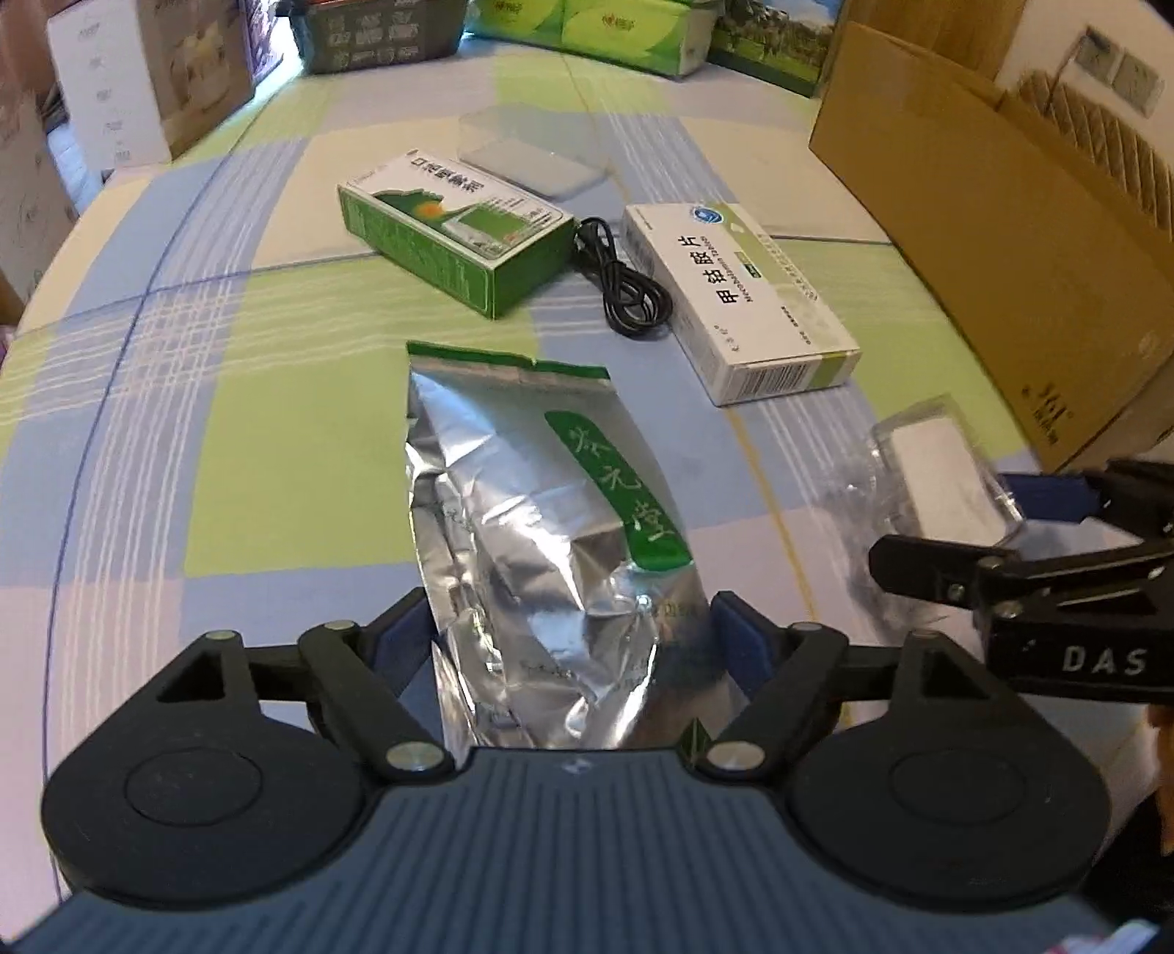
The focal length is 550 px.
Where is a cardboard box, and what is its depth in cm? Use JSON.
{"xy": [976, 227], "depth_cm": 23.5}
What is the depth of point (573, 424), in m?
0.157
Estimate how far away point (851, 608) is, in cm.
17.4
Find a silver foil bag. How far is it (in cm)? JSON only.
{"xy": [556, 564], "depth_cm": 12.5}
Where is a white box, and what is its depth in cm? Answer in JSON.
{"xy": [756, 332], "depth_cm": 21.0}
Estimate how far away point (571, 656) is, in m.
0.120
